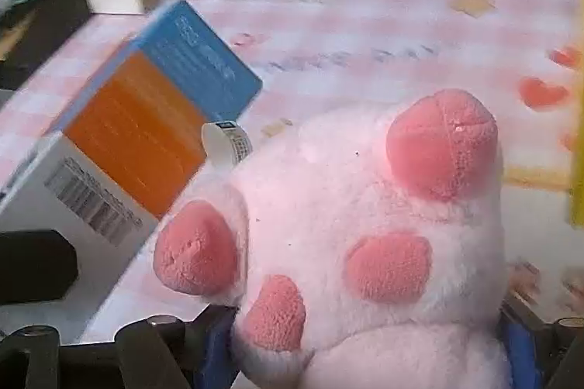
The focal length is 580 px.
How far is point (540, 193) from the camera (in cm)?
32.1
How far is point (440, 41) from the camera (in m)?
0.438
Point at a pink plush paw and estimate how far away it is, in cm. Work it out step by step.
Pixel: (443, 143)
Edge pixels: (398, 181), (491, 115)
Size in pixels = sqrt((491 - 398)**2 + (181 - 115)**2) = 114 px
Real size ~ 2.1 cm
Distance = focal length * real size / size in pixels = 580 * 2.1 / 114 = 10.7 cm
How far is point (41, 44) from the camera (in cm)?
52.7
